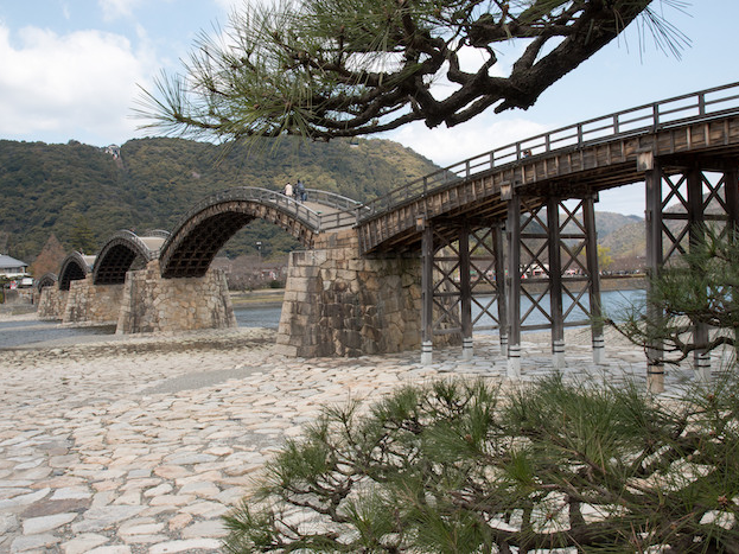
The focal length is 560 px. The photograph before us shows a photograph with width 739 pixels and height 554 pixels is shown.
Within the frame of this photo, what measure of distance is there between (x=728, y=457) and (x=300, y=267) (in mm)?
15518

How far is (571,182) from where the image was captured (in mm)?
12191

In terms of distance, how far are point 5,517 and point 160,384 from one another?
307 inches

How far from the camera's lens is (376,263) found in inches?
645

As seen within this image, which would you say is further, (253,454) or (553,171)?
(553,171)

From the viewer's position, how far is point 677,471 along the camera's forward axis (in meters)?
1.69

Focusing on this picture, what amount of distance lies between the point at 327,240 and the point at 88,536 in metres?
13.3

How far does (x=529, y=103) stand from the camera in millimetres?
3898

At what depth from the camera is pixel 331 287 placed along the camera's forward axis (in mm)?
16193

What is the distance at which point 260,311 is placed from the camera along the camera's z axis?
1805 inches

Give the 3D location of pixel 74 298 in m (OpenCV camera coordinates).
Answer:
(-22.88, 1.65, 43.38)

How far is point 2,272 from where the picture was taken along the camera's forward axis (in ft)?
237

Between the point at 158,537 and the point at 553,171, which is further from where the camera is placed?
the point at 553,171

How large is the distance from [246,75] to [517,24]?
182 centimetres

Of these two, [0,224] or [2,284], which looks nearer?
[2,284]

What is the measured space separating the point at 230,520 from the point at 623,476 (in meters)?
1.56

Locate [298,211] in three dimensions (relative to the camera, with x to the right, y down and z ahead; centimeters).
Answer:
(-253, -231, 1993)

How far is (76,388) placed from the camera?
1298 centimetres

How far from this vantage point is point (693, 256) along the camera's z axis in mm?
2828

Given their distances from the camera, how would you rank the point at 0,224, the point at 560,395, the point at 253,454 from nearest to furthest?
the point at 560,395
the point at 253,454
the point at 0,224

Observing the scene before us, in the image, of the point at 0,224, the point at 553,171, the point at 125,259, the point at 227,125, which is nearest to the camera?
the point at 227,125

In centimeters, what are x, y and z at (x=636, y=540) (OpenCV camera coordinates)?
(74, 73, 158)

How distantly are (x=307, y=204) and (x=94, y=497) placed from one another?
18.4 metres
